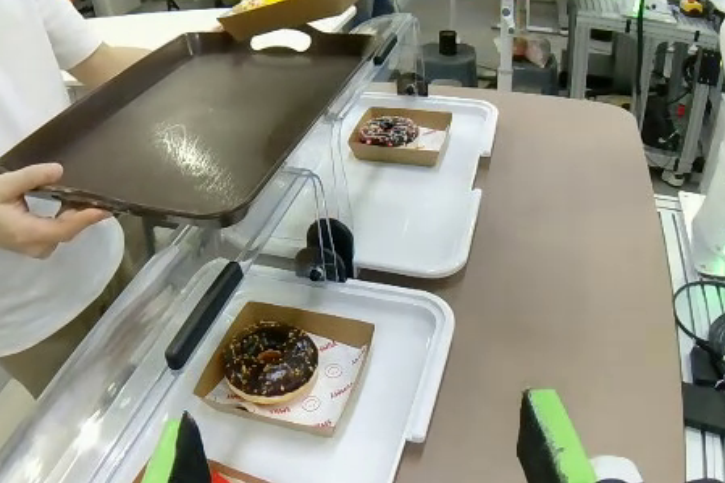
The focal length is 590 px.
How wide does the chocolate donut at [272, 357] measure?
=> 9.0 centimetres.
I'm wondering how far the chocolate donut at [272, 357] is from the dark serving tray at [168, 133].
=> 23.8 centimetres.
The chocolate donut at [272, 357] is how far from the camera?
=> 55.5 centimetres.
